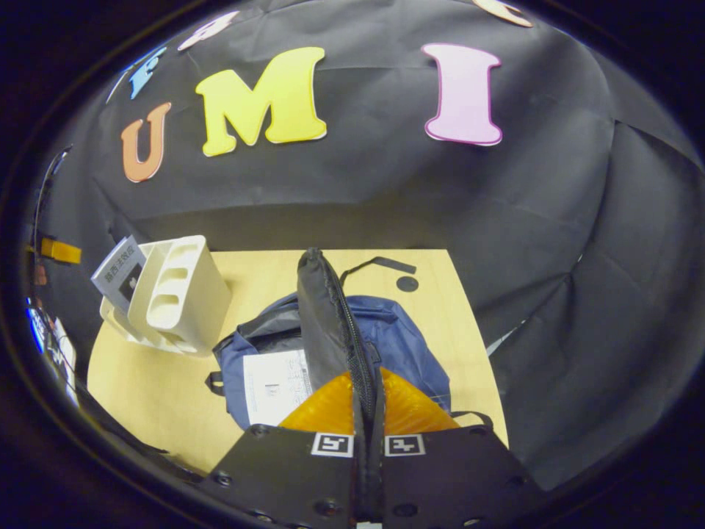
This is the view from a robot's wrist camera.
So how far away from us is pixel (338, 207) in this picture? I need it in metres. 0.613
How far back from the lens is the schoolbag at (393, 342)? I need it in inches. 15.7
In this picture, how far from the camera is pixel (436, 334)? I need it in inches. 18.9
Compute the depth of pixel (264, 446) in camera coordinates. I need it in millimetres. 53
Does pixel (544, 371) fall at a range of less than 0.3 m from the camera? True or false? False
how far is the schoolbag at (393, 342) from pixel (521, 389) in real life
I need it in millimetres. 853
